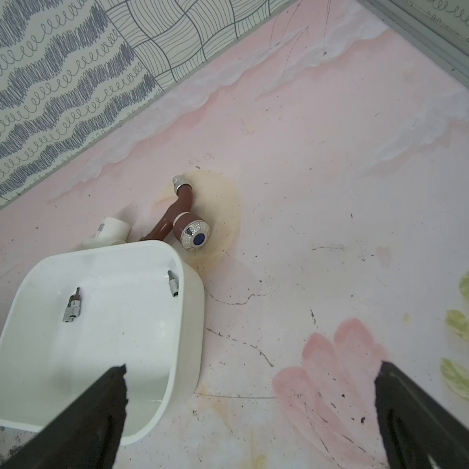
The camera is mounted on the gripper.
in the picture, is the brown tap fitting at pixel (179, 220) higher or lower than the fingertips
higher
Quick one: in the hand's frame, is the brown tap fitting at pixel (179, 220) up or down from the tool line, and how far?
down 0.045 m
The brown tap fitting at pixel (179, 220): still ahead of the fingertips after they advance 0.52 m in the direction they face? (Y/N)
N
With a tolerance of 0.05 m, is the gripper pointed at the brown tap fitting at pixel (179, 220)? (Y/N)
N
